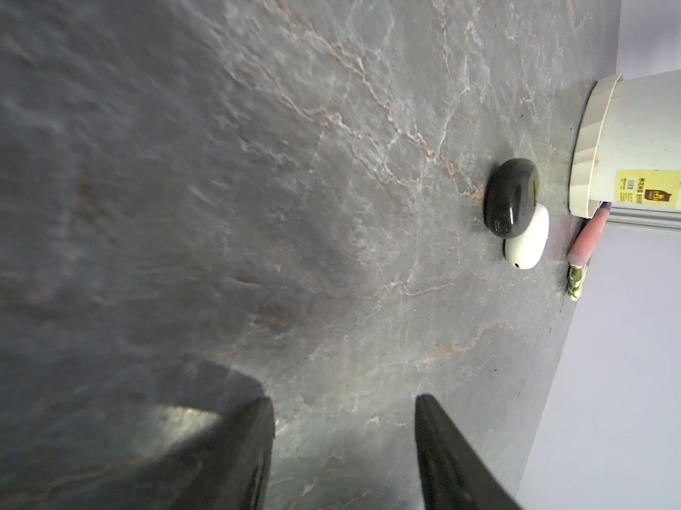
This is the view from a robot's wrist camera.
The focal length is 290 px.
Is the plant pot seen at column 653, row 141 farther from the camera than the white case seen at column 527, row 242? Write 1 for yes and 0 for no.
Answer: 1
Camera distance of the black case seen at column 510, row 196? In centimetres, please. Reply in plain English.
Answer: The distance between the lens and the black case seen at column 510, row 196 is 17.7 cm.
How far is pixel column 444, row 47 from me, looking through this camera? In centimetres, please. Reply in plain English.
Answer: In camera coordinates, pixel column 444, row 47 has a depth of 12.7 cm.
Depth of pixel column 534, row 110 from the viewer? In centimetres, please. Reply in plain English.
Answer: Pixel column 534, row 110 is at a depth of 22.1 cm.
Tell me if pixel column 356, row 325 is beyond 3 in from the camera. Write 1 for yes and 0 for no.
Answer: 1
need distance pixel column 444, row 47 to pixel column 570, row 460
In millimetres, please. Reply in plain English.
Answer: Straight-line distance, pixel column 444, row 47 to pixel column 570, row 460: 835 mm.
